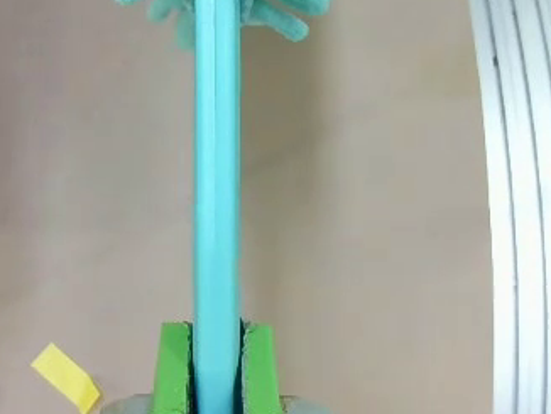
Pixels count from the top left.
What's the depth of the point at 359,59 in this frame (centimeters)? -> About 41.9 centimeters.
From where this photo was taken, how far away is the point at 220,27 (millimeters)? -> I'd say 129 millimeters.
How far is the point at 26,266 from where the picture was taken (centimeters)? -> 38.2 centimeters or so.
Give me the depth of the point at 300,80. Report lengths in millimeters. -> The point at 300,80 sits about 415 millimeters away.
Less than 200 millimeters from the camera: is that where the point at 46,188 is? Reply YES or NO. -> NO
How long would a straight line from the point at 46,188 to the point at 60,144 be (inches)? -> Best guess: 1.3 inches.
